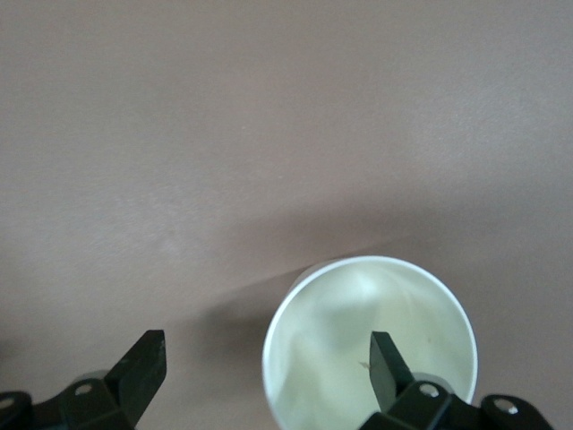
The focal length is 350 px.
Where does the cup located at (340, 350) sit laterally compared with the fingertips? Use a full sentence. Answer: To line the gripper up with the cup located at (340, 350), it needs to move 4.0 cm right.
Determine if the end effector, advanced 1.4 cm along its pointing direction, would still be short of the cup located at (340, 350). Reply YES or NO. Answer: YES
